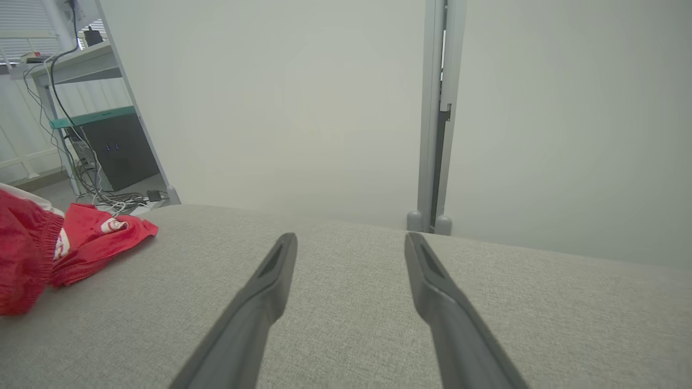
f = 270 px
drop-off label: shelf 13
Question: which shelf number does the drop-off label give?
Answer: shelf 13

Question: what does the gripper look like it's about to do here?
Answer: maybe pick up or fold the red fabric

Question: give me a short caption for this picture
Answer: an open gripper over a grey surface with red fabric off to the left.

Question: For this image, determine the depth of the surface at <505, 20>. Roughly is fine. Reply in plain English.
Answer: I'd estimate 45 centimetres.

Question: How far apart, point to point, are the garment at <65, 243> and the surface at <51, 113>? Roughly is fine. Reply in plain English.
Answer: approx 185 centimetres

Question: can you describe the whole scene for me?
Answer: two dark gripper fingers reach out over a flat grey, textured surface with pale partition panels behind it. some red fabric with white parts lies at the left edge. further back on the left there's a desk with a dark box and a tangle of cables under it.

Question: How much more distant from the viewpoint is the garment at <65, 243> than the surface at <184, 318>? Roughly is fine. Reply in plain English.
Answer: by 8 centimetres

